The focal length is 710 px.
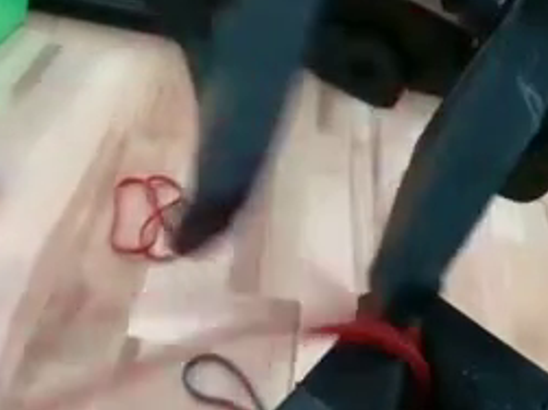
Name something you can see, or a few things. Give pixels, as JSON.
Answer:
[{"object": "thin red rubber band", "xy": [391, 339]}]

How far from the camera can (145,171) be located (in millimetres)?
470

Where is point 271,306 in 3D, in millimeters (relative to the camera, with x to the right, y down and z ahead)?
(0, 57, 397)

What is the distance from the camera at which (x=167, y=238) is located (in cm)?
43.8

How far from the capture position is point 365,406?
69 mm

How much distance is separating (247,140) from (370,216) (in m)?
0.393

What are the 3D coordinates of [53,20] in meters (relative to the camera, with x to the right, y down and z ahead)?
(-0.180, -0.152, 0.602)

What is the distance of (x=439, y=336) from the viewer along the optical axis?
0.088m

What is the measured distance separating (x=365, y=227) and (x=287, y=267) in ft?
0.231

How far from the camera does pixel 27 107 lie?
0.501 meters

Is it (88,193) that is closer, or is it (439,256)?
(439,256)

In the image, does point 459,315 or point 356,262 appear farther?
point 356,262

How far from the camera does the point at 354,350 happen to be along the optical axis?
0.085 meters

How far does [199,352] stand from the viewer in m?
0.364

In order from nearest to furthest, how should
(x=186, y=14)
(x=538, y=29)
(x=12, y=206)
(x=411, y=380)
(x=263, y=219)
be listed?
(x=411, y=380), (x=538, y=29), (x=186, y=14), (x=12, y=206), (x=263, y=219)

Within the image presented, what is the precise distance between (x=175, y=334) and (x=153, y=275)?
0.141 feet

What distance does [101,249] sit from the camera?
1.342ft

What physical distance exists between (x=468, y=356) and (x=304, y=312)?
0.318m
